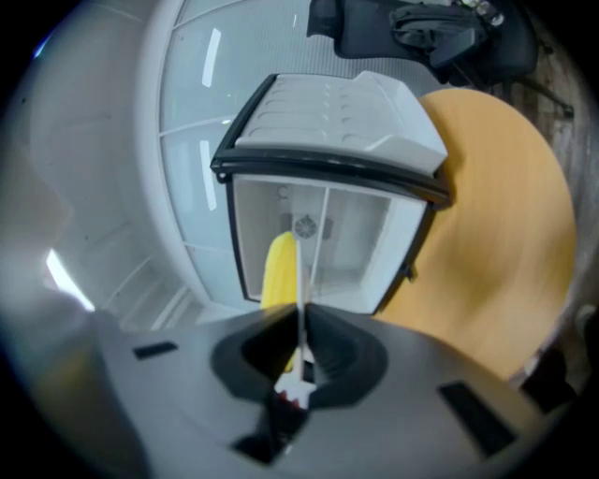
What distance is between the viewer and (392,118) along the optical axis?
0.650ft

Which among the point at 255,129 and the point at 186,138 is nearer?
the point at 255,129

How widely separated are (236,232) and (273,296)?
0.226 meters

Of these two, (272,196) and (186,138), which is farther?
(186,138)

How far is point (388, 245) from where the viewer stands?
367mm

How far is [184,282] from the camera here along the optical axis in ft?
5.510

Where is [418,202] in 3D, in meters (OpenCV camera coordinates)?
(0.241, -0.071, 0.238)

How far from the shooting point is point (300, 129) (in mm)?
205

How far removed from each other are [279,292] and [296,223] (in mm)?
379

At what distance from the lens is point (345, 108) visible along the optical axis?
21.7 centimetres

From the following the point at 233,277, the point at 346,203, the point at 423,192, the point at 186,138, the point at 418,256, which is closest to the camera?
the point at 423,192

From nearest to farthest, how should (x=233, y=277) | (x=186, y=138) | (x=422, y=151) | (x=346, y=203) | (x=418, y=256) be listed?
(x=422, y=151)
(x=418, y=256)
(x=346, y=203)
(x=186, y=138)
(x=233, y=277)

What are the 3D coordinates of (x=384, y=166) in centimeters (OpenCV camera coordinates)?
(12.9, -11.0, 18.9)

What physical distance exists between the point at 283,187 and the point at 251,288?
34.3cm

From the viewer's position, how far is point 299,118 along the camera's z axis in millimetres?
215

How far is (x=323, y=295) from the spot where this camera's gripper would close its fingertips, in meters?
0.383

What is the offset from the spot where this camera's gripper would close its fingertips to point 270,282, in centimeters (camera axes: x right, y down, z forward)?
(-2.7, -0.4, 4.0)

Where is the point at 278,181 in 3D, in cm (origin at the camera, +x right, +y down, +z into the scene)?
(-4.5, -10.8, 25.9)

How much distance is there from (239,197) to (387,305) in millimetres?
524

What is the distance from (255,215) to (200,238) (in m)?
1.209

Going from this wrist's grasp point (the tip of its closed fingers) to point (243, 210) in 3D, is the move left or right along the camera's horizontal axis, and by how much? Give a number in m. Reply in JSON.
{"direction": "left", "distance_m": 0.127}

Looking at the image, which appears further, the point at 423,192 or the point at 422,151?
the point at 423,192

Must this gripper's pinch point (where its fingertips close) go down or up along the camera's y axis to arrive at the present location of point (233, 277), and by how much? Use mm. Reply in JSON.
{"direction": "down", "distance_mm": 397}

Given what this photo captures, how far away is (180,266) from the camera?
4.933 ft

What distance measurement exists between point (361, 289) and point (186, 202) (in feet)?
4.754

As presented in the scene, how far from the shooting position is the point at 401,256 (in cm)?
30.8

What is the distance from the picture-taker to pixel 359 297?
45.0 cm
